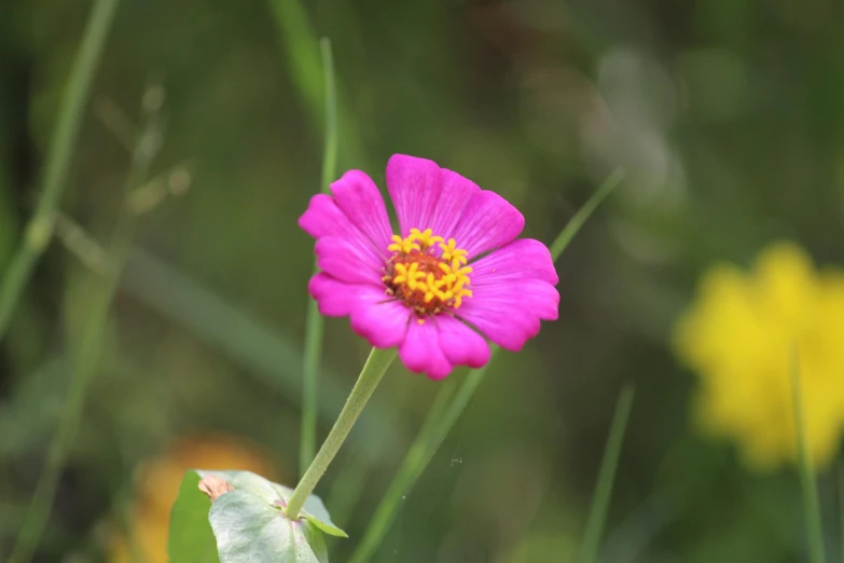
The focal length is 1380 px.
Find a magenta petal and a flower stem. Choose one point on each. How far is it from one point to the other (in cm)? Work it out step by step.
Magenta petal: at (510, 311), depth ≈ 30.4 cm
Flower stem: at (341, 426), depth ≈ 29.7 cm
Difference in the image plane ≈ 4.4 cm
Depth difference = 30.4 - 29.7 = 0.7 cm
Straight-line distance = sqrt(difference in the image plane^2 + depth difference^2) = sqrt(4.4^2 + 0.7^2) = 4.5 cm
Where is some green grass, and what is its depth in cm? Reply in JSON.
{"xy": [312, 304], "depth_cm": 39.4}
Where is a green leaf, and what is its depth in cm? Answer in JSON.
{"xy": [280, 498], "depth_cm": 31.2}
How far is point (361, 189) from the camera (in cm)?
30.8
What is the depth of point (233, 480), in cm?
30.5
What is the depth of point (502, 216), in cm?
32.9
